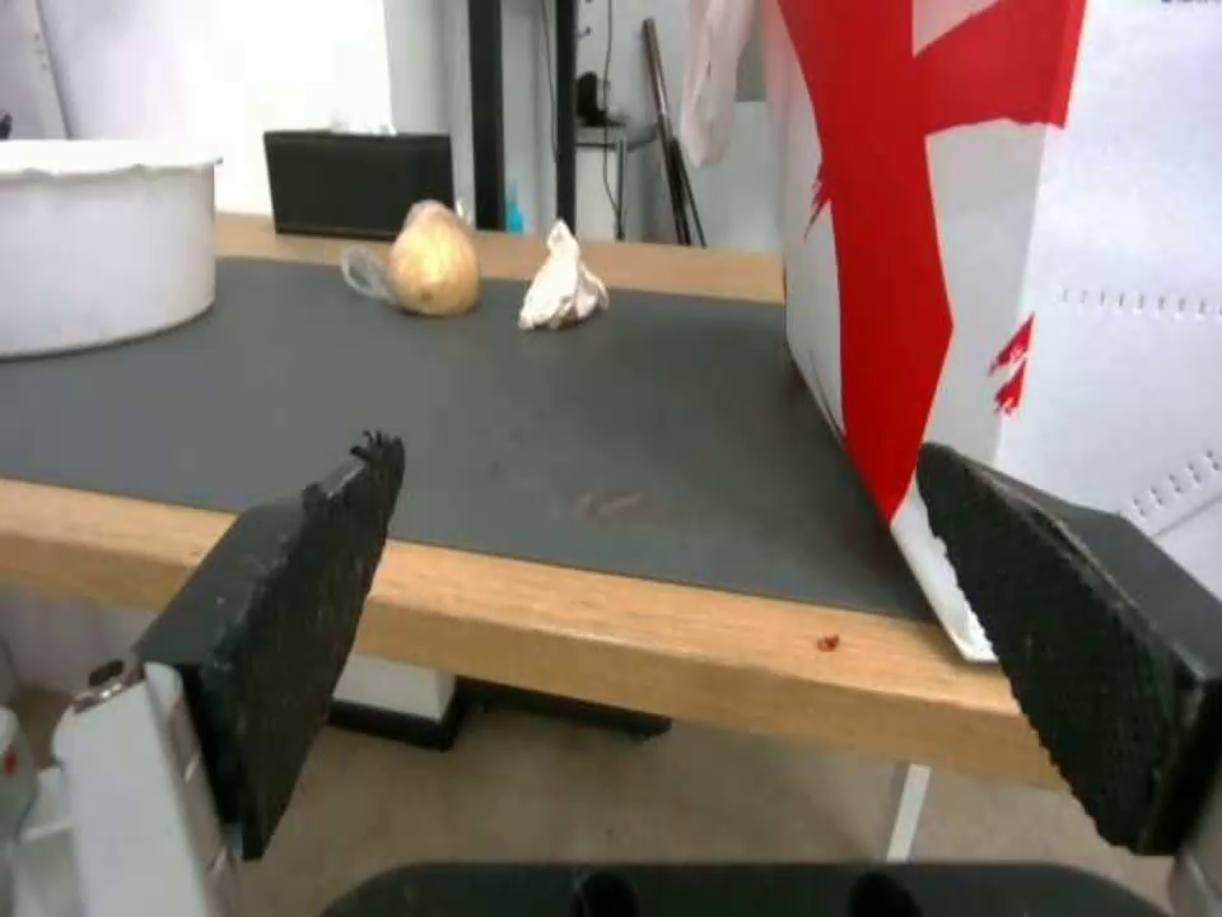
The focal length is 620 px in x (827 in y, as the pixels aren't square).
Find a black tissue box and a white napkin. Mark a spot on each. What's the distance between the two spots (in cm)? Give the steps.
Black tissue box: at (337, 182), depth ~ 78.2 cm
White napkin: at (567, 294), depth ~ 50.1 cm
Gap across the image ~ 35.0 cm
Depth gap = 78.2 - 50.1 = 28.1 cm
Straight-line distance = sqrt(gap across the image**2 + depth gap**2) = sqrt(35.0**2 + 28.1**2) = 44.9 cm
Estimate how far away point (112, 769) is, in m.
0.062
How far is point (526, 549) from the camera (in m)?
0.283
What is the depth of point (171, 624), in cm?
7.5
